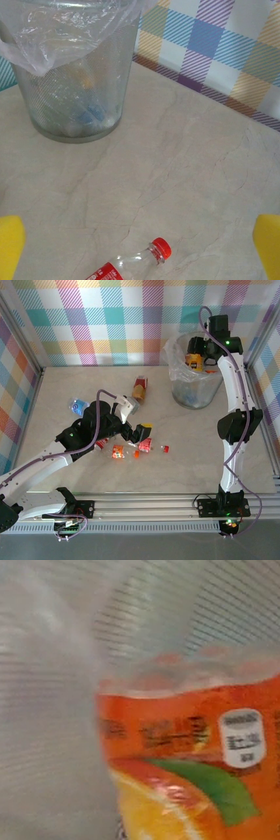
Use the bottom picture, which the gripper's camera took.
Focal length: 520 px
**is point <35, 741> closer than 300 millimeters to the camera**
Yes.

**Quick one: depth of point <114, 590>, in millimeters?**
Roughly 150 millimeters.

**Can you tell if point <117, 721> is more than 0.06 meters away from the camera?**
Yes.

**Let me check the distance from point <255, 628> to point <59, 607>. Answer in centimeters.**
Roughly 6.0 centimeters.

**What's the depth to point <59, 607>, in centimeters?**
Roughly 14.8 centimeters.

